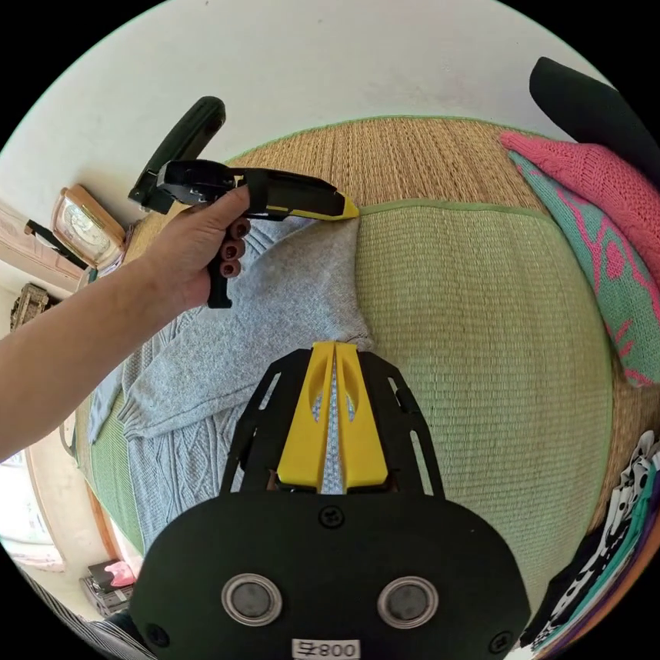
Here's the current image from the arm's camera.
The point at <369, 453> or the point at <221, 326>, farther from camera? The more distant is the point at <221, 326>.
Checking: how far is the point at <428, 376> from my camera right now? The camera is 16.6 centimetres from the point at <428, 376>.
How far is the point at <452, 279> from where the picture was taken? Somewhere near 18.2 centimetres.
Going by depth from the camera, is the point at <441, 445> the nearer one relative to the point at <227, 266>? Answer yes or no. yes
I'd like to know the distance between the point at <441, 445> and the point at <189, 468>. About 29.5 centimetres, straight-line.
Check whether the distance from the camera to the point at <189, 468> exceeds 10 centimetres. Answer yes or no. yes
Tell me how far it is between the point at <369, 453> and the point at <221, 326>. 23.2 centimetres
